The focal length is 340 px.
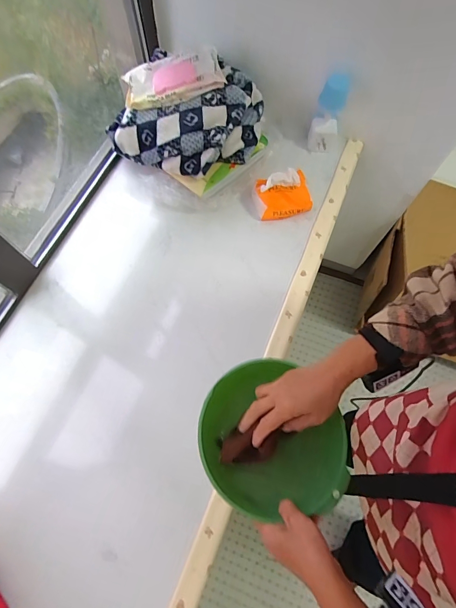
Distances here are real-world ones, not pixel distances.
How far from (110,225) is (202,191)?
203 millimetres

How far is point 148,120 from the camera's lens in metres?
0.661

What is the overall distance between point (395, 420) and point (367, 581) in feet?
2.111

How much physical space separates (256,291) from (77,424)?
0.406 meters

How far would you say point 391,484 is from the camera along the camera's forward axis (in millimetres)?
441

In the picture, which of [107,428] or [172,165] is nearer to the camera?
[107,428]

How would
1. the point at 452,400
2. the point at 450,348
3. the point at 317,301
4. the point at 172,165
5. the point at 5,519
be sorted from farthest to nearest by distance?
the point at 317,301, the point at 172,165, the point at 5,519, the point at 452,400, the point at 450,348

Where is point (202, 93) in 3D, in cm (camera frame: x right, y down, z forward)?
(-5.0, -40.9, 65.3)

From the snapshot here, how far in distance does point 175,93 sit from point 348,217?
602 mm

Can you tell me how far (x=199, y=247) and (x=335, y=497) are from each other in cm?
49.2

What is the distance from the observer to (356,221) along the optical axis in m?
1.007

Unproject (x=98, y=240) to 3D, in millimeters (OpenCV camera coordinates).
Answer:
(-265, -130, 690)

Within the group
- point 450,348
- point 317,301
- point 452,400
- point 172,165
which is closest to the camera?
point 450,348

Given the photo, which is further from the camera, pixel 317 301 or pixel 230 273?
pixel 317 301

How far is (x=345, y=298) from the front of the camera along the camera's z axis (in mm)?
1267

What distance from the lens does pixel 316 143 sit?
0.773 meters

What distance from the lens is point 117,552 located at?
52.0cm

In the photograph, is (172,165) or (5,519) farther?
(172,165)

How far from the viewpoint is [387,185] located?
0.881m

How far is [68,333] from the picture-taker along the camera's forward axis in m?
0.643

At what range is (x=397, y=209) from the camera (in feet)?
3.075

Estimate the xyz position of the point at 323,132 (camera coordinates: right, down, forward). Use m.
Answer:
(0.214, -0.385, 0.756)

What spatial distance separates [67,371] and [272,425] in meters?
0.402
